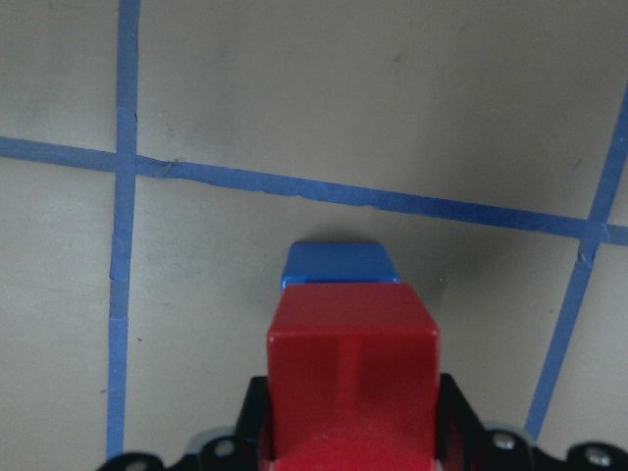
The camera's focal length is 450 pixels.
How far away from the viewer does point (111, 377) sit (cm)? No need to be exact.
25

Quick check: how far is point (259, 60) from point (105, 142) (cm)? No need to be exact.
9

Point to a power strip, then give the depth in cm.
Not in the image.

